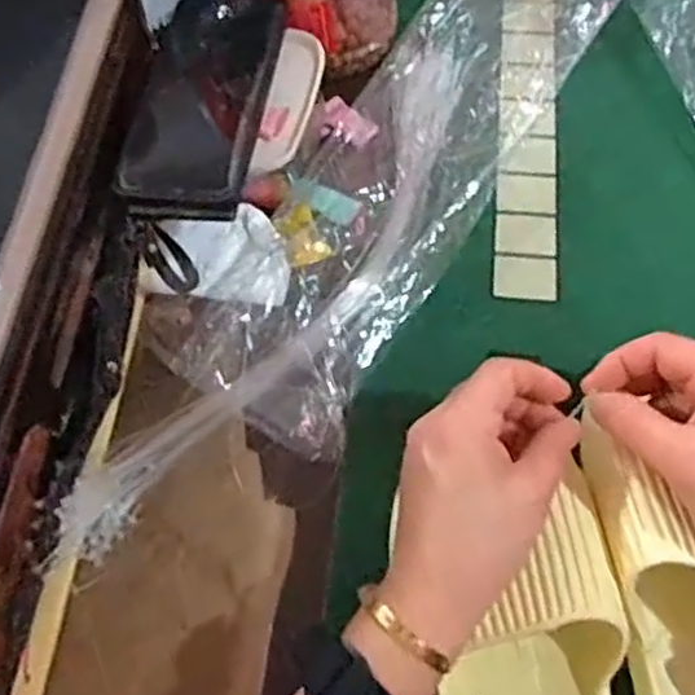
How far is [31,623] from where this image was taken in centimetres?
45.4

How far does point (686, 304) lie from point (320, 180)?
24.5cm

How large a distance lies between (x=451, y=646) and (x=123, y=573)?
0.201m

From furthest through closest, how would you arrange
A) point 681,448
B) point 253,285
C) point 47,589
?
point 253,285 > point 47,589 > point 681,448

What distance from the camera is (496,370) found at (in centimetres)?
38.6

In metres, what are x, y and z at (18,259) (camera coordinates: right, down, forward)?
(-0.174, -0.047, 0.421)

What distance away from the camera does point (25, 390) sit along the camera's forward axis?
1.418 ft

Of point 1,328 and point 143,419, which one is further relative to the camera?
point 143,419

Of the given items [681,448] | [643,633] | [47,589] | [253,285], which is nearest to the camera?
[681,448]

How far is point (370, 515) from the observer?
46.6 cm

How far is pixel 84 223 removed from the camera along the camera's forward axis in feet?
1.555

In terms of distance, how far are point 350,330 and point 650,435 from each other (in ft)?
0.572

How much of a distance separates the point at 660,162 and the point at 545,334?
146 mm

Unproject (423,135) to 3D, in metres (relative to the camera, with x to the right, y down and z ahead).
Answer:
(0.053, -0.146, 0.537)

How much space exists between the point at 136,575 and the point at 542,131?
1.248ft

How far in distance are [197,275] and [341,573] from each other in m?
0.206

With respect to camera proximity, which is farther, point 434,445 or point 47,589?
point 47,589

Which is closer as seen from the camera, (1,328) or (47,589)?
(1,328)

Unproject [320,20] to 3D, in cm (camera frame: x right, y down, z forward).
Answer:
(-1.8, -22.3, 52.1)

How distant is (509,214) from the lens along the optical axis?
52.2 cm

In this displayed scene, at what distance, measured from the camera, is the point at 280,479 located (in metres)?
0.478

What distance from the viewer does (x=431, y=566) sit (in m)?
0.366

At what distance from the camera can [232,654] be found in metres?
0.449
